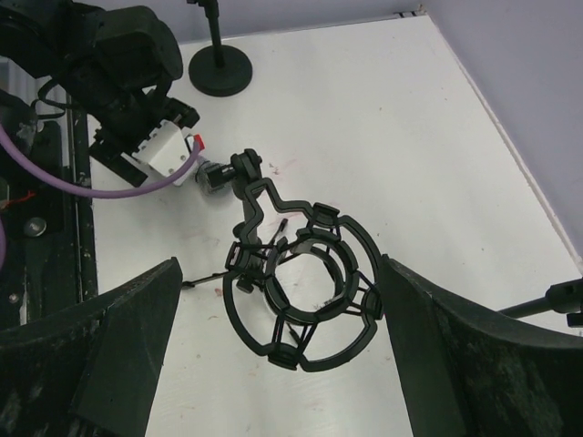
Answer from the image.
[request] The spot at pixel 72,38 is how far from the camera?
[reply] 32.8 cm
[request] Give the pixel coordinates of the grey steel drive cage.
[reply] grey steel drive cage not visible
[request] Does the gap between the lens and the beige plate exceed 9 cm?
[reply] not in frame
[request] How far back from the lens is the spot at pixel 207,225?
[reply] 53.5 cm
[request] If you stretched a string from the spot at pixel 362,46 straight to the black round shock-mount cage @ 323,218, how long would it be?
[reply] 61.8 cm
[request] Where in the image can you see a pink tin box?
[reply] not in the image
